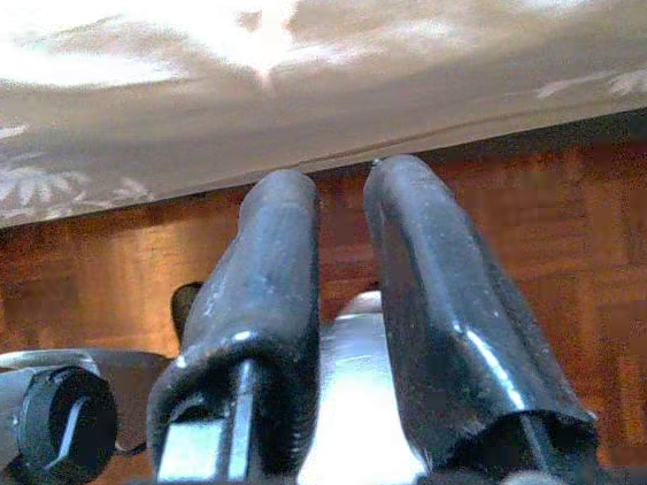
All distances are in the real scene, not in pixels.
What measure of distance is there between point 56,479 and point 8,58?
0.276 meters

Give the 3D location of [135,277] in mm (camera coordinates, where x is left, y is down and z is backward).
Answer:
(308, 58, -752)

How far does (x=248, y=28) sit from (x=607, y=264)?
26.50 inches

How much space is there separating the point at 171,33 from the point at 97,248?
588mm

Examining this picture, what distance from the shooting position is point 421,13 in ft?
0.829

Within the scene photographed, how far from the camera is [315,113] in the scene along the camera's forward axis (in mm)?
332

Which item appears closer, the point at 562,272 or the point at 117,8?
the point at 117,8

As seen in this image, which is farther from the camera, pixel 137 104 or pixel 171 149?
pixel 171 149

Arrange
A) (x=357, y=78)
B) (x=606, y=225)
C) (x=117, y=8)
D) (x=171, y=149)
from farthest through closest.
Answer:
(x=606, y=225)
(x=171, y=149)
(x=357, y=78)
(x=117, y=8)

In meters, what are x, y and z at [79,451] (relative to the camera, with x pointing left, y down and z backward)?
(0.174, 0.149, -0.330)

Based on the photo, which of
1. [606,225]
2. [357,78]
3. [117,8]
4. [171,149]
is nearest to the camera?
[117,8]

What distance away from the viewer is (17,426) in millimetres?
308

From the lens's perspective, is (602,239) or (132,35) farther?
(602,239)

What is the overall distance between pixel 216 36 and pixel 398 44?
106 millimetres

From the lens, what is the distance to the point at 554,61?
29.7 centimetres

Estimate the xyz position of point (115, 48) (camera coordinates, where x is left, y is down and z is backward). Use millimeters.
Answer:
(120, -112, -265)

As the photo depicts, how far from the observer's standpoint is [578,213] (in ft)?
2.285

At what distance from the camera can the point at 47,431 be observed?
0.317m

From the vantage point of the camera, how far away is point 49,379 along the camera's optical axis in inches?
13.16

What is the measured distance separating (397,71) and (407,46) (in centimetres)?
2.2

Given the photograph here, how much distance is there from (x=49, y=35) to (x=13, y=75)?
37 mm

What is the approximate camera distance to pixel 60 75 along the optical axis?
0.272m

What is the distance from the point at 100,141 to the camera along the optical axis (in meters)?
0.341
